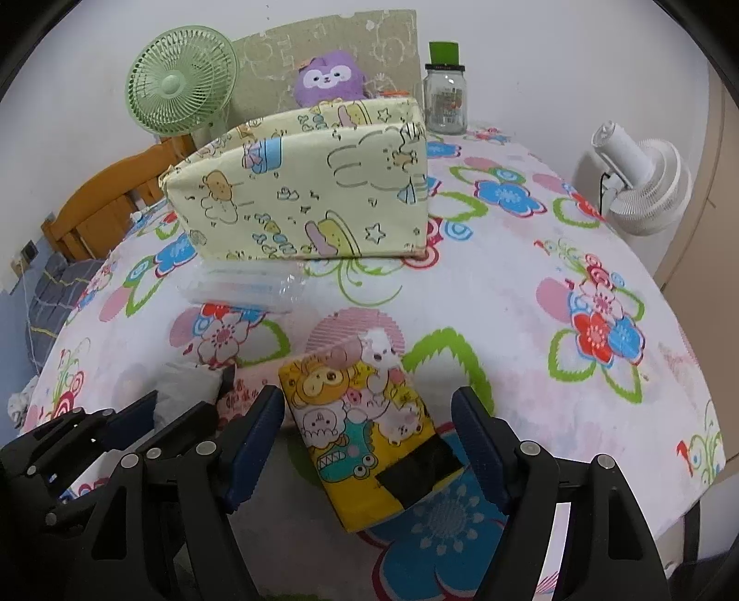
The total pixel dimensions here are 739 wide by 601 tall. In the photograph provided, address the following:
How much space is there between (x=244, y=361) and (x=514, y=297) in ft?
0.577

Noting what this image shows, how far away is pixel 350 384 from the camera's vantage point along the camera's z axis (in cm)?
11.0

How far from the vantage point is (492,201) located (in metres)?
0.248

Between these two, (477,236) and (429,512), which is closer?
(429,512)

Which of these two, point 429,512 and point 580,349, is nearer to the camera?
point 429,512

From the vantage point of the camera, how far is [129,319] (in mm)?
205

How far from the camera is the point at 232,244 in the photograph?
0.200 meters

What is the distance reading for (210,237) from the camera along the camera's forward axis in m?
0.193

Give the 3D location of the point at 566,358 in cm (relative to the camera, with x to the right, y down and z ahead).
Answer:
(11.6, 2.4, 13.5)

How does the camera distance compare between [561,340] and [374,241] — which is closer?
[561,340]

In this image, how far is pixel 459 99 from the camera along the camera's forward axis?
366mm

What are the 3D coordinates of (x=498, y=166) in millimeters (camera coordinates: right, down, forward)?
(175, -199, 312)

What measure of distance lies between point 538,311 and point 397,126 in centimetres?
13.9

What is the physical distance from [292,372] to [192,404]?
66mm

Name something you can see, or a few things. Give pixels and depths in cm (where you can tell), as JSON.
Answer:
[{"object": "white fan", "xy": [642, 185]}, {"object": "green-lidded jar", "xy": [445, 92], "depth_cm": 36.0}, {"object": "yellow cartoon tissue pack", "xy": [365, 420], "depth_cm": 10.2}]

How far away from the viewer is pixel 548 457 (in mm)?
64

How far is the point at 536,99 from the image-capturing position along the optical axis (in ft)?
1.392

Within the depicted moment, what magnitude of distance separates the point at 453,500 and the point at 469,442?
0.115 ft
